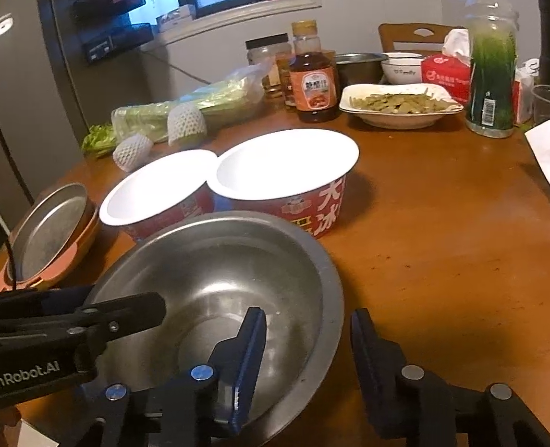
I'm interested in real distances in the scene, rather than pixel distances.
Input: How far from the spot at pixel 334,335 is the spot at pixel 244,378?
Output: 4.1 centimeters
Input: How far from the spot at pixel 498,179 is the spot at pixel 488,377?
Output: 20.0 centimeters
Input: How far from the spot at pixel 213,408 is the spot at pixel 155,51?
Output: 163.0 centimeters
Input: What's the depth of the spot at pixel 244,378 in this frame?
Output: 7.7 centimeters
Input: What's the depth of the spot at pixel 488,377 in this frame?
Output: 10.2 centimeters
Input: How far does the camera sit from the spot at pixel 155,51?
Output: 125.3 centimeters
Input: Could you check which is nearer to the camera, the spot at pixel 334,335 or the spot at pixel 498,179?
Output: the spot at pixel 334,335
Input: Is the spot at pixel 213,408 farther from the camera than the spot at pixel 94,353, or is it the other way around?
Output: the spot at pixel 94,353
